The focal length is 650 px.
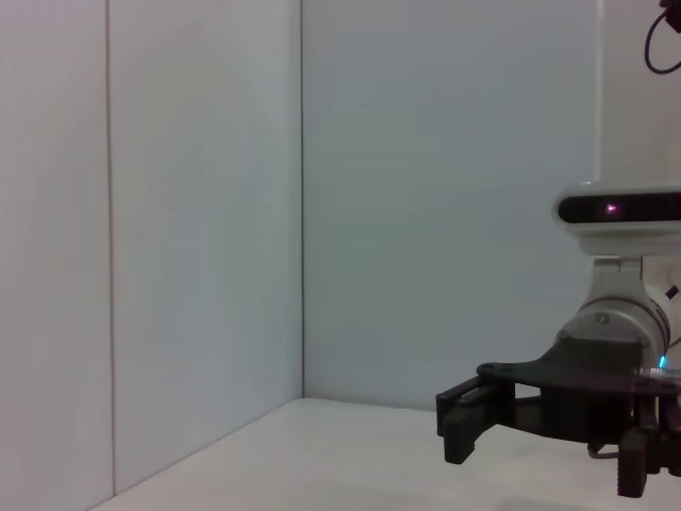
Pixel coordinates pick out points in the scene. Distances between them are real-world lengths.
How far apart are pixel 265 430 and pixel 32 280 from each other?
368 mm

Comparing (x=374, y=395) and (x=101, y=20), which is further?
(x=374, y=395)

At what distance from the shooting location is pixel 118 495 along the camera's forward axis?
0.589 m

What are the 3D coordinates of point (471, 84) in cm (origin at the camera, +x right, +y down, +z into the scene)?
(16.8, -21.1, 78.9)

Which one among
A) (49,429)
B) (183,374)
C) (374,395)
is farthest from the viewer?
(374,395)

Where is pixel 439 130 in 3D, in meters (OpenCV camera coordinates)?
(0.132, -0.159, 0.808)

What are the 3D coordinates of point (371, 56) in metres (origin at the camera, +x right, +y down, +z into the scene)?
(0.050, -0.260, 0.839)

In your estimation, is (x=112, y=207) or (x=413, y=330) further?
(x=413, y=330)

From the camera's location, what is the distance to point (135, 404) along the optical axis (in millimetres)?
601

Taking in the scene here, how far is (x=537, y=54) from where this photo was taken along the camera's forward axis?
0.760 meters

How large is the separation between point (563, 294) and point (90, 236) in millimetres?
532

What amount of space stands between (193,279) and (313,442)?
0.235 metres

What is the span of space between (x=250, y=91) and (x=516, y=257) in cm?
37.7

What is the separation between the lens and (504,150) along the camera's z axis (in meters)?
0.784

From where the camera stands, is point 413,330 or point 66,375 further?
point 413,330

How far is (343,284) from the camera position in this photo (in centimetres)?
87.3

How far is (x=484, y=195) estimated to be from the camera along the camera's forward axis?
79.7cm

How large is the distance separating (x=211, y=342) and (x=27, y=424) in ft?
0.780

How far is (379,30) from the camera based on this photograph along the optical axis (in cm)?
83.3

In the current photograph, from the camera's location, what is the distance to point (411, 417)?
82.4 cm

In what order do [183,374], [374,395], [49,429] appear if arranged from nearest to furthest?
[49,429]
[183,374]
[374,395]

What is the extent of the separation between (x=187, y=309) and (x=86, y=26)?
281 millimetres

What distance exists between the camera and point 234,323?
0.747 metres
